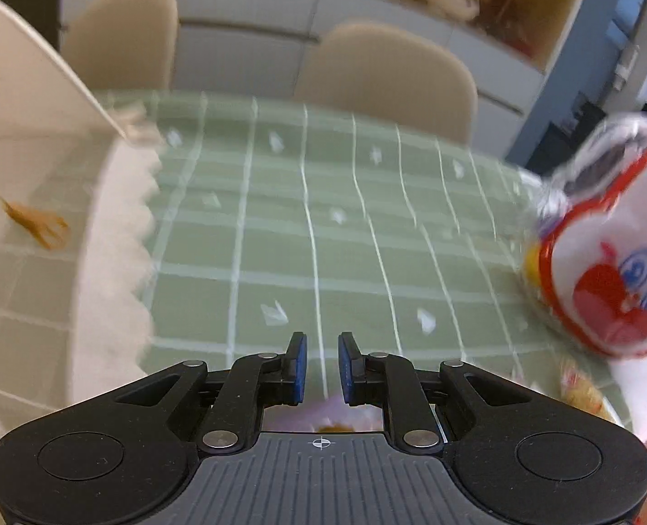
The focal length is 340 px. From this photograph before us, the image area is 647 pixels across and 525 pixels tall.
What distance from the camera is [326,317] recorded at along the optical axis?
0.20 m

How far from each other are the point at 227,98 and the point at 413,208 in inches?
8.29

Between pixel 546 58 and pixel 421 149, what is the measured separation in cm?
106.8

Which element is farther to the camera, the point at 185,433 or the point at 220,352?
the point at 220,352

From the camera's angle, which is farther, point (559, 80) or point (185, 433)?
point (559, 80)

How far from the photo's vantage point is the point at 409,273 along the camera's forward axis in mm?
242

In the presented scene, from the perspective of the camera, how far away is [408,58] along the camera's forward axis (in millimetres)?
613

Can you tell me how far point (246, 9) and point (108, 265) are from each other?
0.95 metres

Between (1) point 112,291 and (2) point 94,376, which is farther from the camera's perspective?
(1) point 112,291

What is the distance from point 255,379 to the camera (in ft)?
0.28

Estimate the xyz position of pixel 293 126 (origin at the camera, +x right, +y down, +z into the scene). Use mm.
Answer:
(-29, -132, 312)

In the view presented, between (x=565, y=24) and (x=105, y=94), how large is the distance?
134.1 centimetres

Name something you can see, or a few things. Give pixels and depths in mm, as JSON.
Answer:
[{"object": "rabbit-face bag", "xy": [611, 258], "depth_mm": 182}, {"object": "green checked tablecloth", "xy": [319, 213], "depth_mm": 260}]

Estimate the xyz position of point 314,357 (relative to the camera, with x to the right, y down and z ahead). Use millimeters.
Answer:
(-5, 51, 178)

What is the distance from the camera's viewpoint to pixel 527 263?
0.23 m

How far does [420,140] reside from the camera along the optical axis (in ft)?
1.14

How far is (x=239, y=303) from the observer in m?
0.19

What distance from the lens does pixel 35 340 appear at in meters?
0.12
